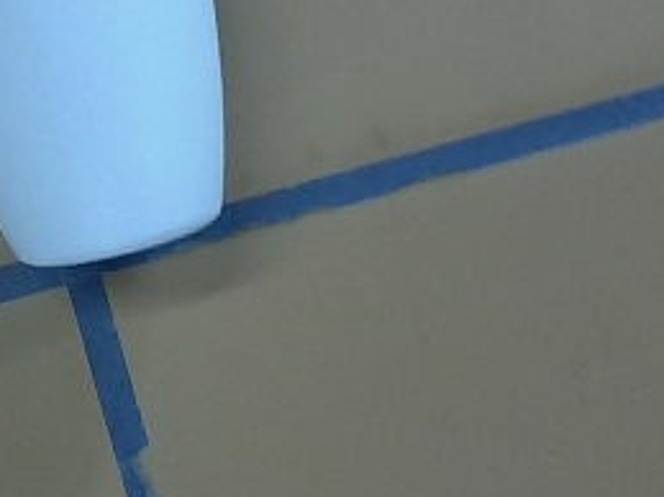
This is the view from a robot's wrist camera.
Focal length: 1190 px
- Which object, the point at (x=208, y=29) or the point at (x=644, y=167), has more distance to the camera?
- The point at (x=644, y=167)
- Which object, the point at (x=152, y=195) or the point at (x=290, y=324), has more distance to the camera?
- The point at (x=290, y=324)
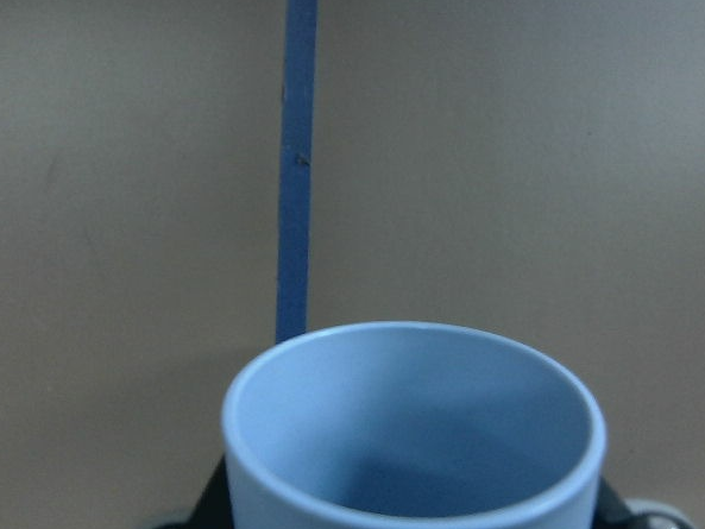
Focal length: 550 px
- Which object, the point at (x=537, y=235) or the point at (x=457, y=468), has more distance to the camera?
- The point at (x=537, y=235)
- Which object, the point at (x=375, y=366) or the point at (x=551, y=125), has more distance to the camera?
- The point at (x=551, y=125)
